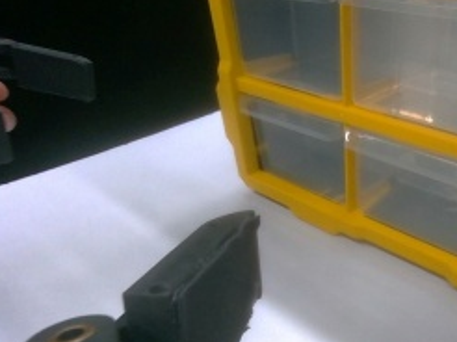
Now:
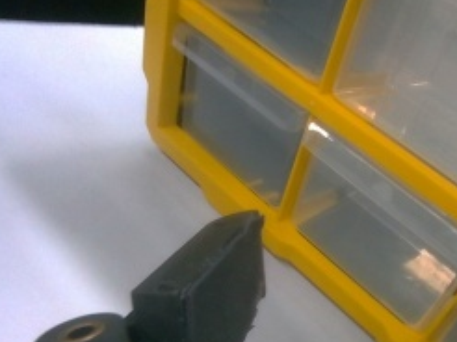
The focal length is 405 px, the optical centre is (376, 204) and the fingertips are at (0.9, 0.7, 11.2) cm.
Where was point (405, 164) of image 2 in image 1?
[418, 133]
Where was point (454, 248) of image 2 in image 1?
out of view
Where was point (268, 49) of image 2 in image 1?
[304, 90]
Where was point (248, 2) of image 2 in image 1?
[282, 63]
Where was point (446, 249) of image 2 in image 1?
out of view
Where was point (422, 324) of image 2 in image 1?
out of view
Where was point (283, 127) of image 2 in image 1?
[329, 140]
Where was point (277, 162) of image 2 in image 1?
[336, 170]
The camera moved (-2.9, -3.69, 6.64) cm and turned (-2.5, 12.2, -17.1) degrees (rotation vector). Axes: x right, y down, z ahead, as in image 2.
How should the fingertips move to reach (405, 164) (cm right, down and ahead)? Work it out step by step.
Same point in image 1: (418, 133)
Lens distortion: small
Corrected for the turn = (418, 133) rotated by (2.5, -12.2, 17.1) degrees = (354, 118)
Disparity in x = 354 - 405 = -51 px
Pixels from centre = 354 - 376 = -22 px
Depth = (focal length · move right - pixels from centre · move ahead) / disparity = (405 · (-2.9) - (-22) · 6.64) / (-51) = (-1174.5 - (-146.08)) / (-51) = -1028.42 / (-51) = 20.2 cm
Right of the camera = (x - centre x) · depth / focal length = (405 - 376) · 20.2 / 405 = 1.4 cm
Down from the camera = (y - centre y) · depth / focal length = (164 - 204) · 20.2 / 405 = -2.0 cm
From the fingertips = (right, down, depth) - fingertips = (1.4, -2.0, 20.2) - (0.9, 0.7, 11.2) = (0.5, -2.7, 9.0) cm
Between the fingers? no
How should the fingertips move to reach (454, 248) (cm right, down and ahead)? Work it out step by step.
Same point in image 1: out of view, so can't triangulate
Depth ≈ 19.9 cm
Right of the camera = (x - centre x) · depth / focal length = (454 - 376) · 19.9 / 405 = 3.8 cm
Down from the camera = (y - centre y) · depth / focal length = (248 - 204) · 19.9 / 405 = 2.2 cm
From the fingertips = (right, down, depth) - fingertips = (3.8, 2.2, 19.9) - (0.9, 0.7, 11.2) = (2.9, 1.5, 8.7) cm
Between the fingers? no
